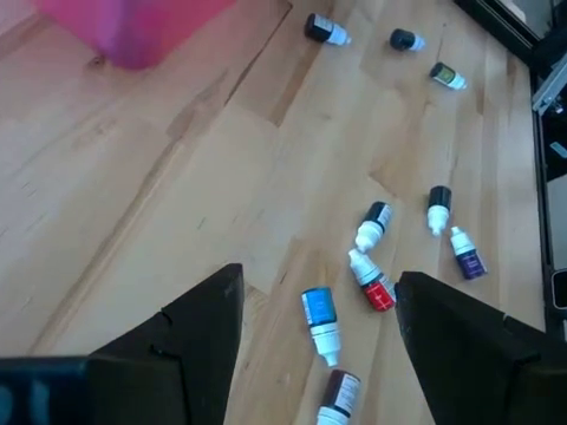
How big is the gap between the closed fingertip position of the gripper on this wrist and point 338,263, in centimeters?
17.6

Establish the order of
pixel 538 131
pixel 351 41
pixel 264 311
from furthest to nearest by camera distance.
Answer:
pixel 538 131 > pixel 351 41 > pixel 264 311

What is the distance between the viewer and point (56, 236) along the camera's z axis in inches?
7.81

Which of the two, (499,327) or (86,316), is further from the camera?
(86,316)

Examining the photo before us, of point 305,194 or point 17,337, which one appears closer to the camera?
point 17,337

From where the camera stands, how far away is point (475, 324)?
2.81 inches

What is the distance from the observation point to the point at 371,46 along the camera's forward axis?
0.434 meters

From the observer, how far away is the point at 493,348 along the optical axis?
65 mm

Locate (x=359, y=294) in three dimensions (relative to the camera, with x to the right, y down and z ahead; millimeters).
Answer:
(56, 61, 281)

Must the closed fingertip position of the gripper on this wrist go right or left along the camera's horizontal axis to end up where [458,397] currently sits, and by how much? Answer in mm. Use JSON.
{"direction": "right", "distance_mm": 24}

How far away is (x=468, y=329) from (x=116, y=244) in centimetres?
18.9

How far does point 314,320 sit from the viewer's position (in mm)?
238

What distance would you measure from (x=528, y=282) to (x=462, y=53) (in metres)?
0.333

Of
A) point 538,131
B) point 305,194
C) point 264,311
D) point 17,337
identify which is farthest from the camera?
point 538,131

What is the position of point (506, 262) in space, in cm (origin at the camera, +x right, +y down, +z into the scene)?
(23.3, 5.2, 39.3)

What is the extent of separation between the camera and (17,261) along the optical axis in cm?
18.6

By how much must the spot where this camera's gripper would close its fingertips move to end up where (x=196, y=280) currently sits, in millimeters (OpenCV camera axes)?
(-63, 20, 116)

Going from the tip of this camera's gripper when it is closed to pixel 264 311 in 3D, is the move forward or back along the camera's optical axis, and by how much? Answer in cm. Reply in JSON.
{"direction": "forward", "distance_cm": 12.9}

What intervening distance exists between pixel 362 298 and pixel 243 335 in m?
0.099

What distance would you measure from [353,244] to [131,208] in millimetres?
164

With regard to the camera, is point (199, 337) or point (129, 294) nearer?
point (199, 337)

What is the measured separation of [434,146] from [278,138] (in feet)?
0.654

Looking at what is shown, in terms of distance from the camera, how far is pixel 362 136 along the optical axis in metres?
0.359

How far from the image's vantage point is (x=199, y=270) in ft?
0.750

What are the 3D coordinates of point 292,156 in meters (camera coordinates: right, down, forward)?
(0.007, -0.044, 0.303)

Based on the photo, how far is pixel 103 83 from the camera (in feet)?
0.812

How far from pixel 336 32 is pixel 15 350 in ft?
1.191
